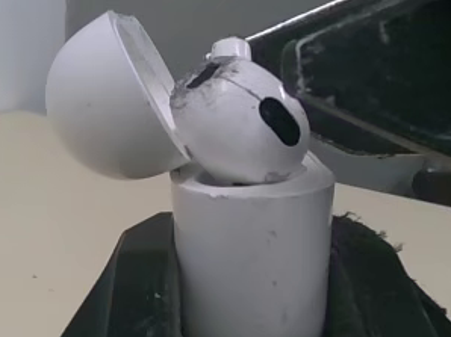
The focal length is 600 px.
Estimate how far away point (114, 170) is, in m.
0.07
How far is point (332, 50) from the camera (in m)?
0.06
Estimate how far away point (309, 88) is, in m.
0.06
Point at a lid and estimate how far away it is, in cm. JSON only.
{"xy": [99, 97], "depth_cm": 6.8}
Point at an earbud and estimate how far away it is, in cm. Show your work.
Position in the image: (238, 121)
Edge pixels: (193, 71), (285, 178)
Size in the image = sqrt((285 - 193)^2 + (178 - 71)^2) = 141 px
Physical size: about 1.7 cm
Distance = focal length * physical size / size in the image = 600 * 1.7 / 141 = 7.2 cm
